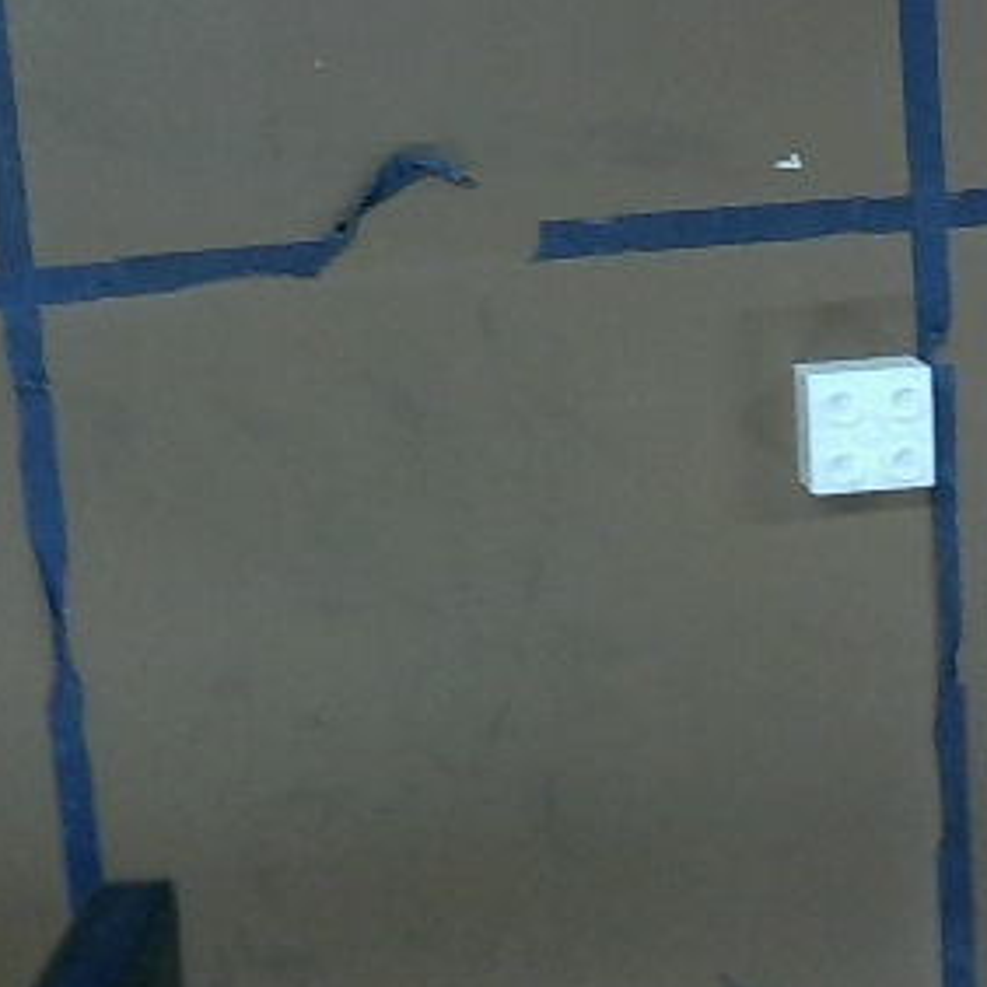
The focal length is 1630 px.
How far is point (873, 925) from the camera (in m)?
0.454
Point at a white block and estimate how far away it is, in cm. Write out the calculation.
Position in the image: (862, 407)
Edge pixels: (801, 429), (934, 423)
Size in pixels = sqrt((934 - 801)^2 + (429 - 423)^2) = 133 px
Real size ≈ 3.4 cm
Depth = focal length * real size / size in pixels = 1630 * 3.4 / 133 = 41.7 cm
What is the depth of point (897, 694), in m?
0.446
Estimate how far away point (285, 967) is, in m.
0.445
